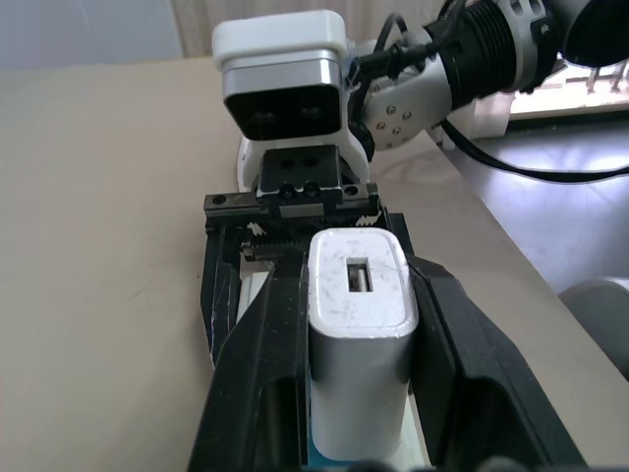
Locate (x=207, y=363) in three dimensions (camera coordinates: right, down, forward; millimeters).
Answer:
(-47, 55, 171)

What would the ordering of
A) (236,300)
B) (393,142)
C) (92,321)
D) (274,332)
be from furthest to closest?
(393,142) > (92,321) > (236,300) > (274,332)

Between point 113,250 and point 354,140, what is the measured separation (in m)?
0.160

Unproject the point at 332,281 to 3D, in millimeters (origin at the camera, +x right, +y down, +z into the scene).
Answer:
(4, 9, 82)

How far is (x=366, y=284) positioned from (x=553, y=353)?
13.1 centimetres

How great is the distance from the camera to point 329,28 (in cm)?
12.1

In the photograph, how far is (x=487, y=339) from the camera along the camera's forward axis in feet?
0.220

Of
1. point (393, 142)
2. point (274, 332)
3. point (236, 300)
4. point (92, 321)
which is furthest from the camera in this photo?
point (393, 142)

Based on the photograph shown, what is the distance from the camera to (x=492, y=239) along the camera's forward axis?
0.745 feet

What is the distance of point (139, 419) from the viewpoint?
152 mm

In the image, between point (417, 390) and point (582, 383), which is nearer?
point (417, 390)

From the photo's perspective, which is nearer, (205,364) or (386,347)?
(386,347)

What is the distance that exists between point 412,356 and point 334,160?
0.100 m

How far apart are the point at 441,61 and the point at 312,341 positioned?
208 millimetres

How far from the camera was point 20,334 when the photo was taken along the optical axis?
18.7cm

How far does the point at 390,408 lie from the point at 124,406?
12.3cm

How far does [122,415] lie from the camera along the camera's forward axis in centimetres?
15.4

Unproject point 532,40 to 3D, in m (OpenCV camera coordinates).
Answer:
(0.122, -0.112, 0.216)

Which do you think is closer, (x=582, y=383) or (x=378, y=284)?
(x=378, y=284)

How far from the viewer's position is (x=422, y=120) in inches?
9.76

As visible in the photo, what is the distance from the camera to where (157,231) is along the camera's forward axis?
24.8 centimetres

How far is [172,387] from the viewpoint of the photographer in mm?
163
